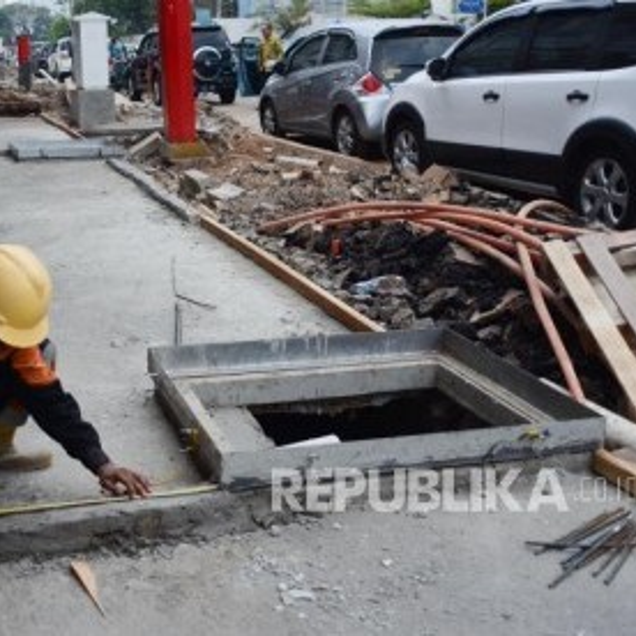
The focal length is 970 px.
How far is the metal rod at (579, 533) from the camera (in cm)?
334.5
